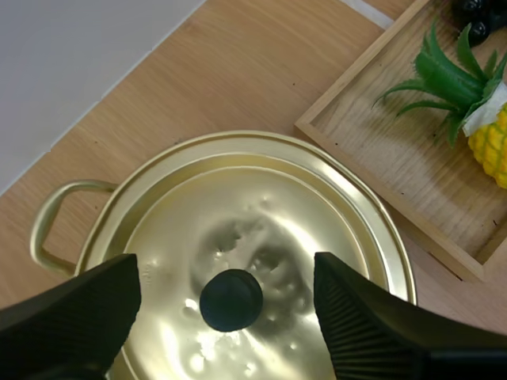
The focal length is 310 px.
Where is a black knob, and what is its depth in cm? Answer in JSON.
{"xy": [230, 299], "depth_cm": 12.6}
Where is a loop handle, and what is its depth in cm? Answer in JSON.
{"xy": [47, 226], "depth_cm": 15.2}
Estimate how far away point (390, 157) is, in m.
0.226
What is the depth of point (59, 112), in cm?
26.4
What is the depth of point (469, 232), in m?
0.211
